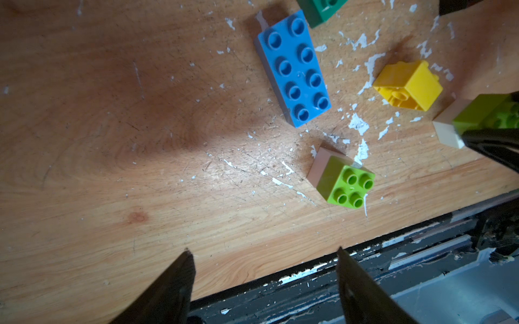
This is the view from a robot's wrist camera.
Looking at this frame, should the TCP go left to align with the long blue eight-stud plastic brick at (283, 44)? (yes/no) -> No
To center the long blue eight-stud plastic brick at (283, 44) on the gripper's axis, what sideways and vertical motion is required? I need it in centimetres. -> Right: 1.3 cm; up: 9.6 cm
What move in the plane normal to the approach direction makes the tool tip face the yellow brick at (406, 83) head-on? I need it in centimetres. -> Right: 10.2 cm; up: 7.3 cm
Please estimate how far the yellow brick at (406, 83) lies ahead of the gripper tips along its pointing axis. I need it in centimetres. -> 7.6 cm
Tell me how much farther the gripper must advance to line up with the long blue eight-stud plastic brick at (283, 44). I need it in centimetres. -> 7.1 cm
